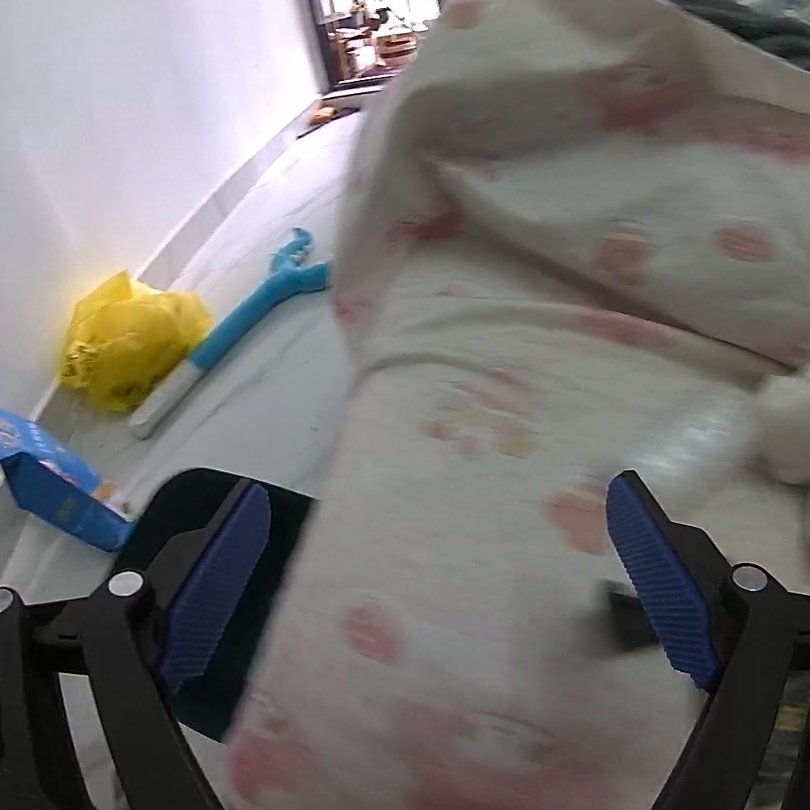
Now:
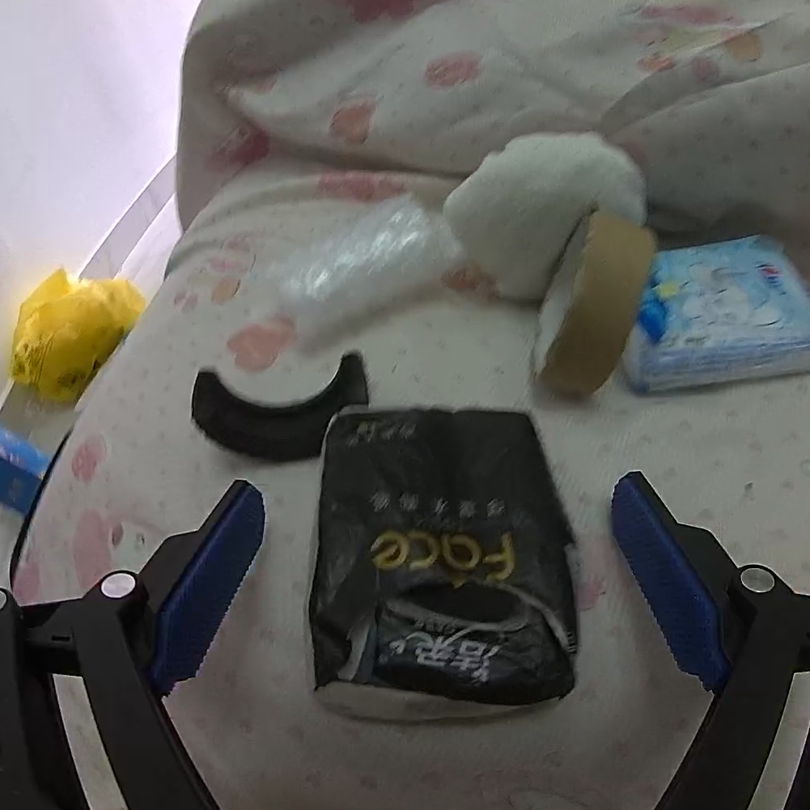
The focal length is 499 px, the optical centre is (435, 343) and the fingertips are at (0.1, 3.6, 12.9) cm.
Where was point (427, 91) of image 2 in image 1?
[717, 256]
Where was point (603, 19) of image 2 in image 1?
out of view
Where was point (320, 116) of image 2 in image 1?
[580, 238]
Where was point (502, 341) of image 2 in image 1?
[783, 522]
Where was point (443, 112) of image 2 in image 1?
[733, 285]
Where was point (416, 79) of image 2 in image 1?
[704, 238]
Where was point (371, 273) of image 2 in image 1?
[705, 466]
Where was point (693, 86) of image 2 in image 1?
out of view
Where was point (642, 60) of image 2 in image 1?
out of view
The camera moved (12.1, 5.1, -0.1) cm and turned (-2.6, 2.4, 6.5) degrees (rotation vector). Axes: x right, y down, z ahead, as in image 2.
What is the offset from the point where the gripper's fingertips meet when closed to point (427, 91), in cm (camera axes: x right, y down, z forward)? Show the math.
In image 1: (717, 256)
Lens distortion: too large to triangulate
Estimated depth ≈ 20.8 cm
Right of the camera ≈ -0.4 cm
Down from the camera ≈ -11.5 cm
From the fingertips = (right, down, depth) - fingertips = (-0.4, -11.5, 20.8) - (0.1, 3.6, 12.9) = (-0.5, -15.1, 7.9) cm
Between the fingers? no
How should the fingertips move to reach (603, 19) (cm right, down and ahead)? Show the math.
In image 1: out of view, so can't triangulate
Estimated depth ≈ 15.9 cm
Right of the camera ≈ 6.6 cm
Down from the camera ≈ -12.9 cm
From the fingertips = (right, down, depth) - fingertips = (6.6, -12.9, 15.9) - (0.1, 3.6, 12.9) = (6.5, -16.5, 3.0) cm
Between the fingers? no
